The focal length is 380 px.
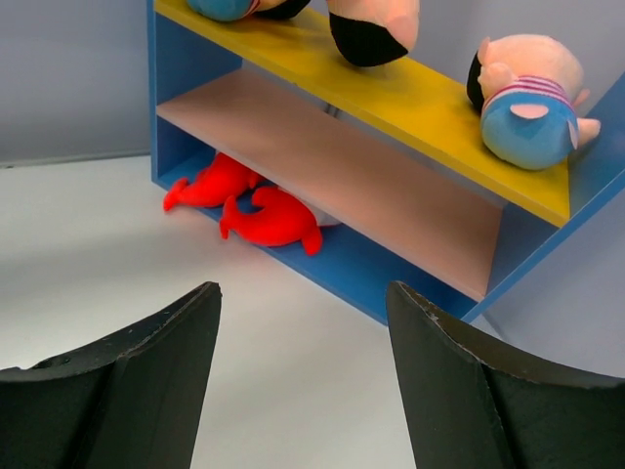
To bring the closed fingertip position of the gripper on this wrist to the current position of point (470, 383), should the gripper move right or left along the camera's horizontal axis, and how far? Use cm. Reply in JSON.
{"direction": "right", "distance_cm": 3.4}

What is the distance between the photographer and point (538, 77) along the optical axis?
0.373 metres

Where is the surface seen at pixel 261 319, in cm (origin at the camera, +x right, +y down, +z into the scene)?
(-6.7, 10.7, 50.6)

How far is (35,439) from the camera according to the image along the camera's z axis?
0.173ft

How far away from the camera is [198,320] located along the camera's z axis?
0.386ft

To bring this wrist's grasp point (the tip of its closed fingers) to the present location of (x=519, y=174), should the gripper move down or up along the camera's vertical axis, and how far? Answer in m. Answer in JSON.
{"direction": "up", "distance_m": 0.083}

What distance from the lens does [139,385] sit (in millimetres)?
77

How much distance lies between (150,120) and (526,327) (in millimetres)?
643

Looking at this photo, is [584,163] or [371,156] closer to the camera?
[584,163]

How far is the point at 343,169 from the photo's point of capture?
0.535 metres

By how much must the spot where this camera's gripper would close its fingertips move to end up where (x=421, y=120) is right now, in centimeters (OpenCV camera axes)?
(11.8, -14.3, 25.0)

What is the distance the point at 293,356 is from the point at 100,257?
0.930 feet

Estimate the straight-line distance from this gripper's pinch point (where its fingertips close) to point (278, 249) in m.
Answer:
0.432

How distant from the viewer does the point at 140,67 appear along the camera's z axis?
612 mm

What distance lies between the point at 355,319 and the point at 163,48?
43.5 cm

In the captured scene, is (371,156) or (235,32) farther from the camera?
(371,156)

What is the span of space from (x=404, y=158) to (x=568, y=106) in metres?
0.263

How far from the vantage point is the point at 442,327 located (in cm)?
9.6

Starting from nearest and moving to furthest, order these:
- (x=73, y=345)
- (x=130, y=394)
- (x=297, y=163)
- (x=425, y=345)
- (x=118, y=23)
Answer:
1. (x=130, y=394)
2. (x=425, y=345)
3. (x=73, y=345)
4. (x=297, y=163)
5. (x=118, y=23)

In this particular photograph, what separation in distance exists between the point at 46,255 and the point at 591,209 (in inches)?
23.78

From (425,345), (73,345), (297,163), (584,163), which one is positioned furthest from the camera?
(297,163)

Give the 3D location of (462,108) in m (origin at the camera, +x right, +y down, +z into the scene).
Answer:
(0.177, -0.152, 0.449)

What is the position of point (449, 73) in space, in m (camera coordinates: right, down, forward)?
(0.223, -0.266, 0.616)

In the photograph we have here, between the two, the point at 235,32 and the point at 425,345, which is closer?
the point at 425,345

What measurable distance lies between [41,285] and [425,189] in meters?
0.518

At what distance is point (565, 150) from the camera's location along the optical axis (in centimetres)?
35.9

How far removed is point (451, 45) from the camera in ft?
1.979
